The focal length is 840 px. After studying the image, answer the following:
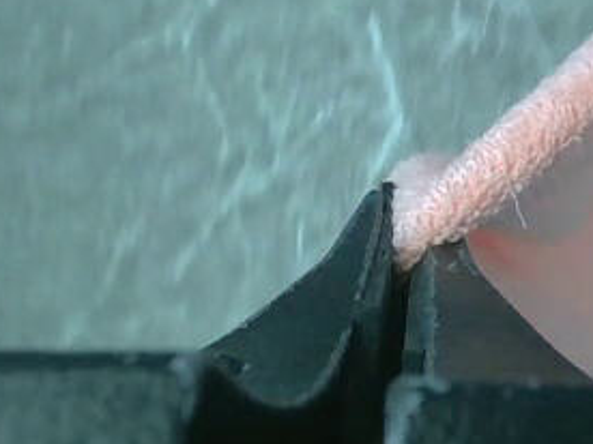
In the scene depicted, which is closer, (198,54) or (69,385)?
(69,385)

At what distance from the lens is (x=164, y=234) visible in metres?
0.588

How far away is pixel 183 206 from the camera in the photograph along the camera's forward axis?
1.940 ft

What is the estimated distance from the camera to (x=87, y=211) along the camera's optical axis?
610 mm

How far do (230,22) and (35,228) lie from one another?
198 mm

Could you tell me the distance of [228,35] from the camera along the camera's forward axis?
0.632m

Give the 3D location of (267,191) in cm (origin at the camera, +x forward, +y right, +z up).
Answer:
(58.0, -1.8, 2.1)

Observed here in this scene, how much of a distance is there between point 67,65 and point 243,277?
0.227m

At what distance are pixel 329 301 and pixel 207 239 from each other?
48.5cm

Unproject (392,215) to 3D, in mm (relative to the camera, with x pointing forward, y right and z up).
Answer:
(131, 15, 1)

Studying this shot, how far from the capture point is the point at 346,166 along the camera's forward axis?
22.49 inches

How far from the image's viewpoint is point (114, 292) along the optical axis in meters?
0.583

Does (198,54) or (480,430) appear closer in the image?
(480,430)

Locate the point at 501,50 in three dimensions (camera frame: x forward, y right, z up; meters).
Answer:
(0.571, 0.143, 0.120)

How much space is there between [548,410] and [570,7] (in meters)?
0.590

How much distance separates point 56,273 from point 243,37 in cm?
20.7

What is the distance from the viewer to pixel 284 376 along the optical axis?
77 mm

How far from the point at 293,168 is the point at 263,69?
0.084 m

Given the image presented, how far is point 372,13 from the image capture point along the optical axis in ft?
1.995

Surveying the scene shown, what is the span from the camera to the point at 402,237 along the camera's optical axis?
0.122 m
